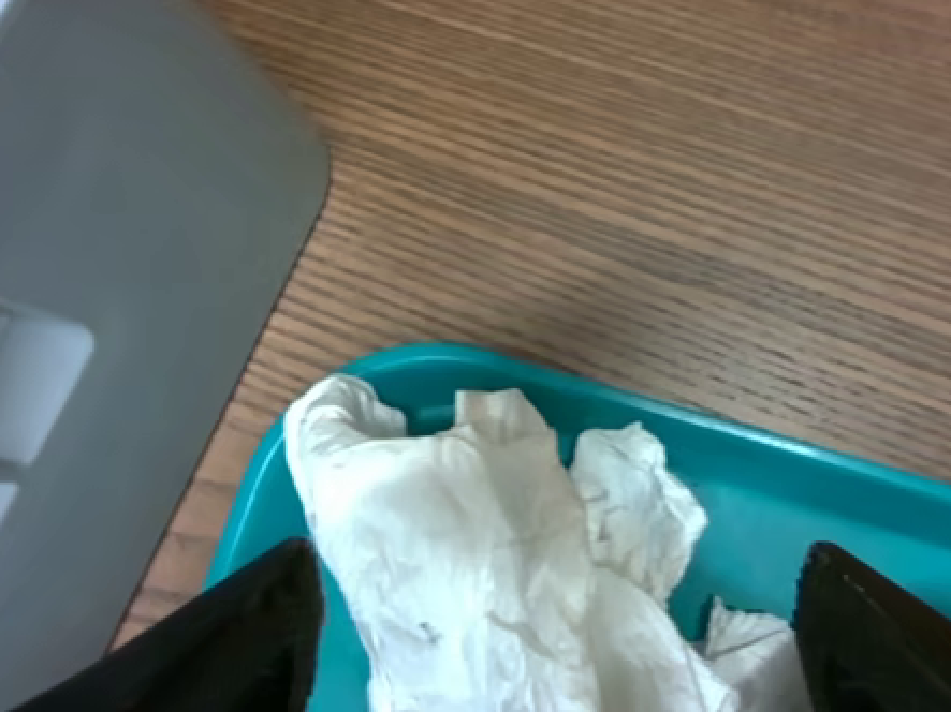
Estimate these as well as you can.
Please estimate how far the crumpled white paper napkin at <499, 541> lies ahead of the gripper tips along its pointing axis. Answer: Estimated 0.031 metres.
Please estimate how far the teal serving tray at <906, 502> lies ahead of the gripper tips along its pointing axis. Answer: Estimated 0.062 metres.
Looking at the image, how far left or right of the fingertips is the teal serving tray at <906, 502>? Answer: About 0.084 metres right, I think.
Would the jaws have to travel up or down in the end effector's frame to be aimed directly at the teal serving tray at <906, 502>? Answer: It's down in the gripper's frame.
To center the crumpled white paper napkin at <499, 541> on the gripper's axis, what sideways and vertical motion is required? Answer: Move 0.011 metres left and 0.022 metres down.
